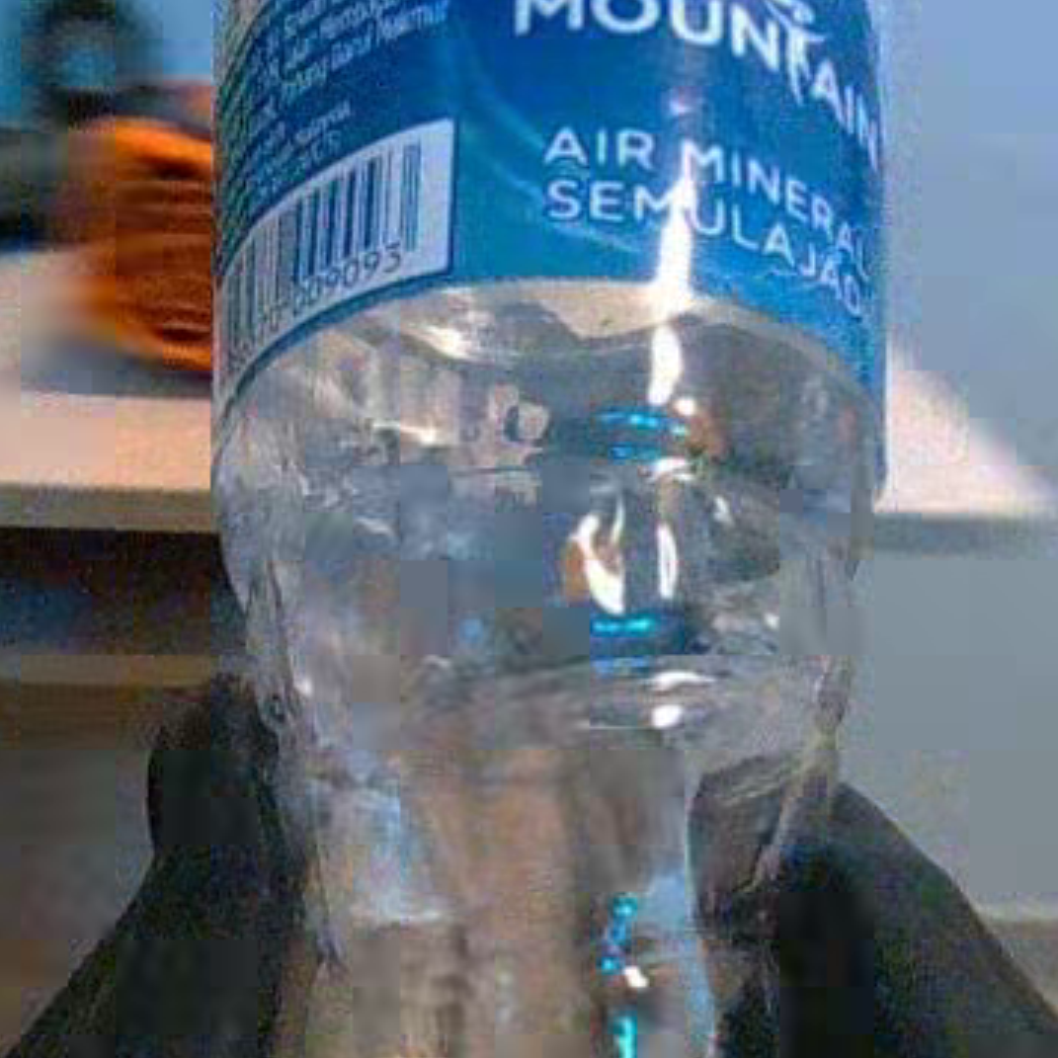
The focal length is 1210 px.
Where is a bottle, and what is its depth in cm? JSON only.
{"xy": [549, 241], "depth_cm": 7.5}
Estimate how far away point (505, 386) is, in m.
0.078
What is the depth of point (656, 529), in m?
0.077
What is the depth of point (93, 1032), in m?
0.064
